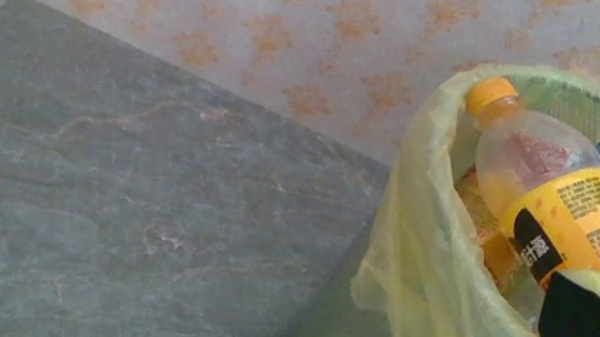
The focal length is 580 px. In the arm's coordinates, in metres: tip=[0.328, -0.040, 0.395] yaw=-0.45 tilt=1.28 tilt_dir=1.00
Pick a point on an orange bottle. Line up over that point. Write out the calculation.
Orange bottle: at (565, 212)
Where the gripper would land: below the image
Gap right in the image ≈ 0.194 m
Gap up in the image ≈ 0.117 m
Image right, in the arm's axes = (cos(yaw), sin(yaw)) = (cos(-0.45), sin(-0.45)) = (0.900, -0.435)
Image up, in the arm's axes = (-sin(yaw), cos(yaw)) = (0.435, 0.900)
Move = gap right × image right + gap up × image up = 0.194 × (0.900, -0.435) + 0.117 × (0.435, 0.900) = (0.225, 0.021) m
New position = tip + move = (0.328, -0.040) + (0.225, 0.021) = (0.553, -0.019) m
Length of the move = √(0.225² + 0.021²) = 0.226 m
Lined up before the move (within 0.02 m)? 0.226 ≥ 0.02, so no
